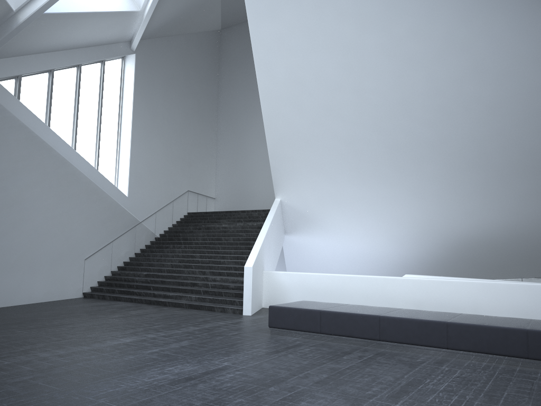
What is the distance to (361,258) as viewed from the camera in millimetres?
18113

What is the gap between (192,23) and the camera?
2214 cm

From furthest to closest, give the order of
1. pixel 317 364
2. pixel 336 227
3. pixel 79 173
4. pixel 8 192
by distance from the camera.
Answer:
1. pixel 336 227
2. pixel 79 173
3. pixel 8 192
4. pixel 317 364

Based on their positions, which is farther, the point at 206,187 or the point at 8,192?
the point at 206,187

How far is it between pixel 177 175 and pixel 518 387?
18.5 m

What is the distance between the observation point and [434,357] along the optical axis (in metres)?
7.58

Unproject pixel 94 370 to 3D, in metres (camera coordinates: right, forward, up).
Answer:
(-2.35, 6.26, -2.24)

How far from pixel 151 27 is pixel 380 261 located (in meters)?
12.9

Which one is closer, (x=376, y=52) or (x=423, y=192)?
(x=376, y=52)

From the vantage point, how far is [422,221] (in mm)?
14685

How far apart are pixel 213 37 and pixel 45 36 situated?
14.7m

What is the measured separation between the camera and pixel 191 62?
23969 mm

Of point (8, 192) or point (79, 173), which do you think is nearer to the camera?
point (8, 192)

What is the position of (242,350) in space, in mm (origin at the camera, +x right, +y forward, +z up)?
(-462, 7806, -2451)

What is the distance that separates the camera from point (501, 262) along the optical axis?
14152 millimetres

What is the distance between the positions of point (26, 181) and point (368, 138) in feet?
32.6

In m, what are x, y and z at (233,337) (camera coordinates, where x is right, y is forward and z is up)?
(-0.70, 8.96, -2.57)

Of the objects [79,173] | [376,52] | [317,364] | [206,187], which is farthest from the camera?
[206,187]

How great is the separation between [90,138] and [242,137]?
1029 cm

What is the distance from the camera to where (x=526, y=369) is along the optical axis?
688 cm

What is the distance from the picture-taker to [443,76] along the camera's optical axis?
35.3 ft

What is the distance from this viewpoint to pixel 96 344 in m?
7.97

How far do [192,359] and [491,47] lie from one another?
8453mm
